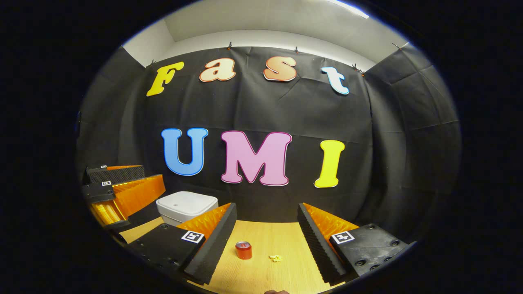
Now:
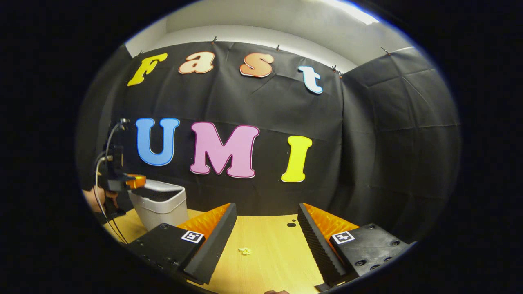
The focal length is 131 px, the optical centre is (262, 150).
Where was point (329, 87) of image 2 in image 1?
[354, 87]
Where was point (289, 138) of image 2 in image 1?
[322, 143]
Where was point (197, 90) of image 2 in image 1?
[222, 98]
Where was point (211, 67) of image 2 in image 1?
[233, 73]
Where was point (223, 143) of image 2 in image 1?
[255, 152]
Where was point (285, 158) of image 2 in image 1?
[318, 163]
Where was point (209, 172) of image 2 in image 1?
[241, 181]
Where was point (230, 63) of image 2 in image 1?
[252, 69]
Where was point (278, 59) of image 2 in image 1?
[300, 62]
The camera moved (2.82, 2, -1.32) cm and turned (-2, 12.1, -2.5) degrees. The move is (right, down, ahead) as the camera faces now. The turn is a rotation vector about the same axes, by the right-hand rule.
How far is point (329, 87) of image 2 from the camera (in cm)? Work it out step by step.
In image 1: (354, 87)
Lens distortion: too large to triangulate
Depth ≈ 79.5 cm
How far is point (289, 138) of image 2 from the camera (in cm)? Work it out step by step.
In image 1: (322, 143)
Lens distortion: small
Corrected for the turn = (322, 143) rotated by (2, -12.1, 2.5) degrees = (291, 141)
Disparity in y = 141 − 138 = 3 px, too small to triangulate
Depth ≈ 68.7 cm
